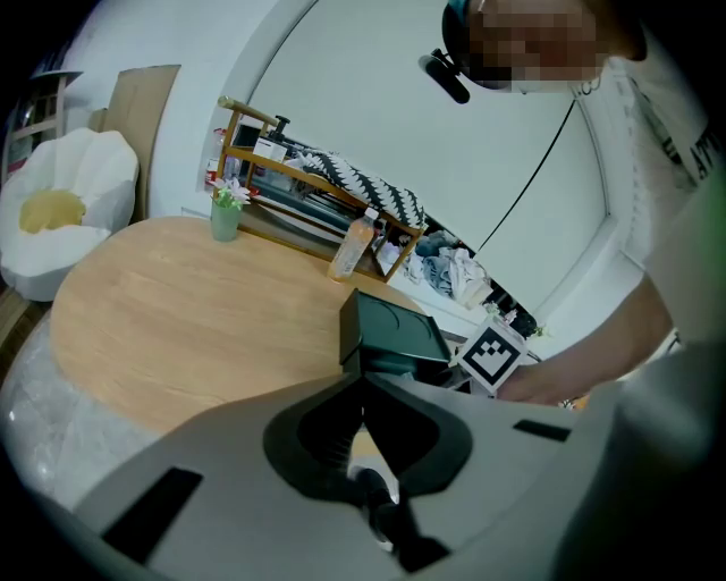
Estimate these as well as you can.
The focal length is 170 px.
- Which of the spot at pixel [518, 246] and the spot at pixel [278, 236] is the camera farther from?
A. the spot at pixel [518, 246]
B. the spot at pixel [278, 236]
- A
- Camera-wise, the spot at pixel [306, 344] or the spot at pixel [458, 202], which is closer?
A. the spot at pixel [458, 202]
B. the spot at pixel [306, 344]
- B
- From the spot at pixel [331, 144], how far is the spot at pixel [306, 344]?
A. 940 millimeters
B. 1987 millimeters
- A
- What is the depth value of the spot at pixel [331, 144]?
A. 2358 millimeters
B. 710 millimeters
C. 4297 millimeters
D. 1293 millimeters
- B
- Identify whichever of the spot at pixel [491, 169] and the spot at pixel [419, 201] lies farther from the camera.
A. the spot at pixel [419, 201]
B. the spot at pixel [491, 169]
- B
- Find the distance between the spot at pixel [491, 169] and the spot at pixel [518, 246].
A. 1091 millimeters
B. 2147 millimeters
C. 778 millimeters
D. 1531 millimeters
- C
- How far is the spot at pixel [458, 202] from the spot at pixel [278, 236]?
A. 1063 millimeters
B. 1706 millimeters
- A
